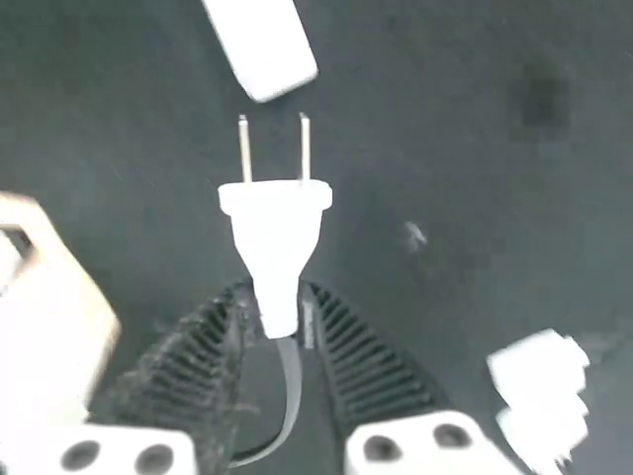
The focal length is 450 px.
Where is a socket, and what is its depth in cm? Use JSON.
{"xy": [259, 42], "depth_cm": 18.5}
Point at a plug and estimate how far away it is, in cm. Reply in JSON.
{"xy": [274, 223], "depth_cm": 11.5}
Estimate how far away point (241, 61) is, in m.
0.186
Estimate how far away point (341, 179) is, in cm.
22.3
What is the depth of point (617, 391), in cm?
33.6
